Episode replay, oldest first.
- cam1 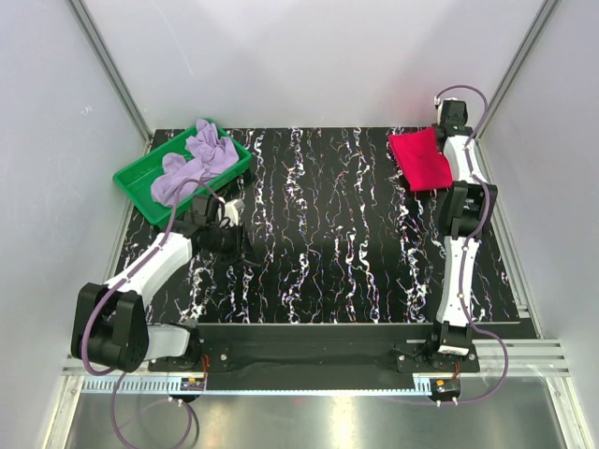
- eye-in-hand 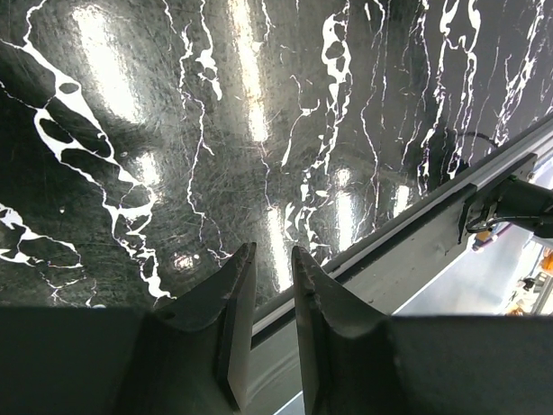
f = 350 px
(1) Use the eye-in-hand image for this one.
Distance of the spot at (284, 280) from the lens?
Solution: about 0.298m
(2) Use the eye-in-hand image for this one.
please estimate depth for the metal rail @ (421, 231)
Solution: about 0.419m
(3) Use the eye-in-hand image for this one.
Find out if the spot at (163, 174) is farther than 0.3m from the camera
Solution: nope
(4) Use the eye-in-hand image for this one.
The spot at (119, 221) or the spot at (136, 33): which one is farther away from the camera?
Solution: the spot at (119, 221)
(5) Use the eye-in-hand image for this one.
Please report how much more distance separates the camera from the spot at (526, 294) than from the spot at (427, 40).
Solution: about 0.743m
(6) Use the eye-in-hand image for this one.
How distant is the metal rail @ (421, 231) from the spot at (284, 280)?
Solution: about 0.210m
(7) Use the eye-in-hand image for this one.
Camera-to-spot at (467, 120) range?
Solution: about 0.379m
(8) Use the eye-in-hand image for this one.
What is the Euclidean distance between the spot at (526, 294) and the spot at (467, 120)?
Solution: about 0.908m
